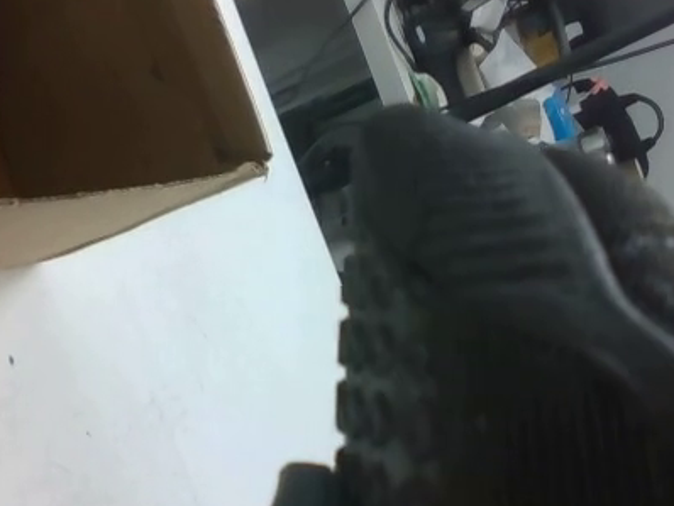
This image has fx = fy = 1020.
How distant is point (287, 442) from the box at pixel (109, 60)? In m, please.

0.285 m.

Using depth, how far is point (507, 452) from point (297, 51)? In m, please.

1.531 m.

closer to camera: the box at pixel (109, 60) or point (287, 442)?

The box at pixel (109, 60).

